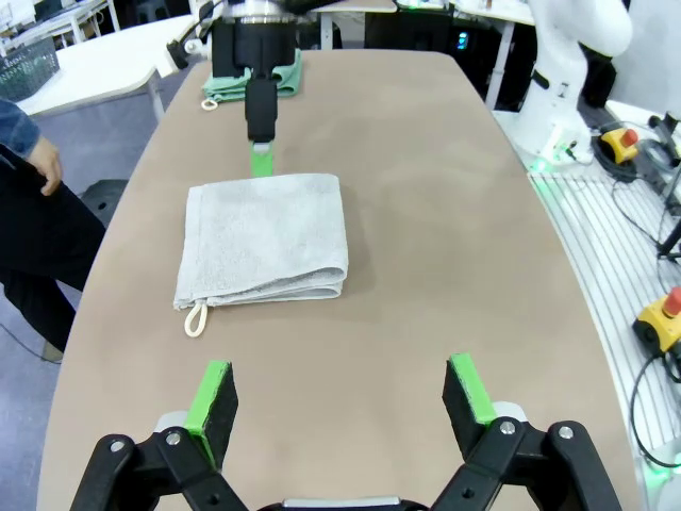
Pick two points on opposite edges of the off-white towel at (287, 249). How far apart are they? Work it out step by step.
Actual size ≈ 19.0 cm
Endpoints: (181, 262), (346, 242)
Apparent size = sqrt((346 - 181)^2 + (262 - 242)^2) = 166 px
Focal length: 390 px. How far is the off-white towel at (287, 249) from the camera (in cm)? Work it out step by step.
Depth = focal length * actual size / apparent size = 390 * 19.0 / 166 = 44.6 cm
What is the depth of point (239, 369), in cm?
34.5
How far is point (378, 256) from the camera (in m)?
0.429
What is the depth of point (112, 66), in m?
0.857
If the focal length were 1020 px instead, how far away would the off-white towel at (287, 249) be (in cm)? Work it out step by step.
Depth = focal length * actual size / apparent size = 1020 * 19.0 / 166 = 116.7 cm
